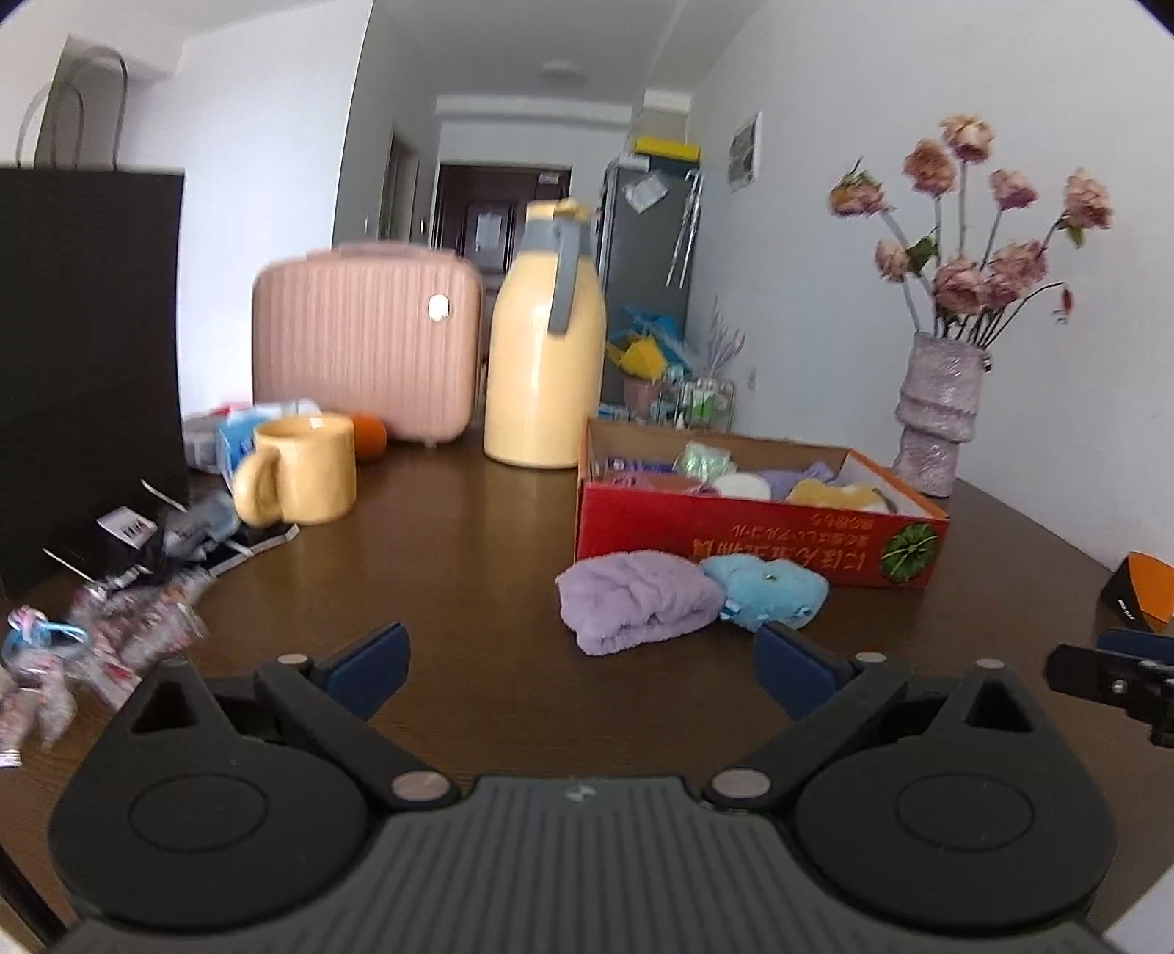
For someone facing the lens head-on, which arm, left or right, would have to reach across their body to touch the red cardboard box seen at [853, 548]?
Right
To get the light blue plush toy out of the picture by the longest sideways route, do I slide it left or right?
Left
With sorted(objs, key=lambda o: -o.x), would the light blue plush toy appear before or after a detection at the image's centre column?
Before
